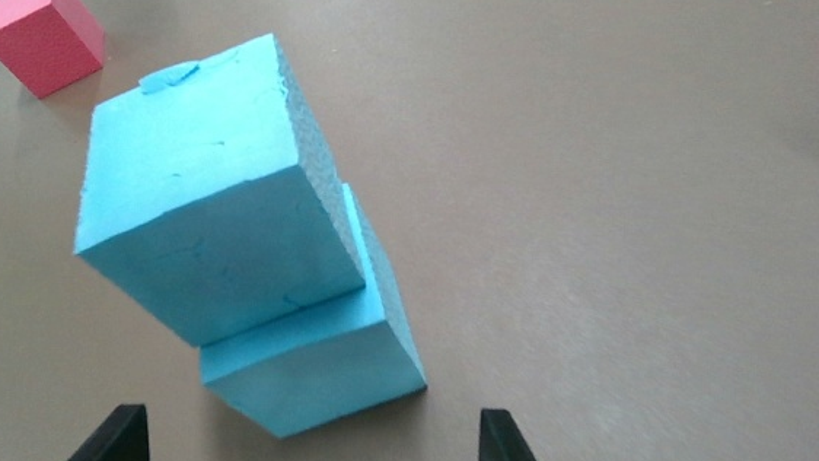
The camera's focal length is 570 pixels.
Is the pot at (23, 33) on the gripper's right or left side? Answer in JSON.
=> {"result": null}
At which pixel can you see the top block, and how far away, in centimetres? Answer in JSON.
=> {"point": [214, 206], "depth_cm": 13.6}
